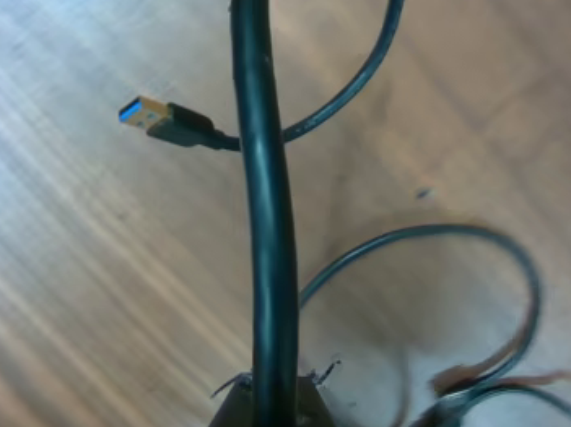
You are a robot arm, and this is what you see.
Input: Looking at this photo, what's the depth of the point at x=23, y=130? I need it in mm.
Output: 280 millimeters.
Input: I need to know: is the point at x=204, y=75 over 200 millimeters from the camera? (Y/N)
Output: Y.
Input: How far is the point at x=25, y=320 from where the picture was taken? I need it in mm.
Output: 303 millimeters.
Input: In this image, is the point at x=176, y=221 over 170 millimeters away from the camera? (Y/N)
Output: Y.
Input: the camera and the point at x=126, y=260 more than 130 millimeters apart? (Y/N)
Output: Y.
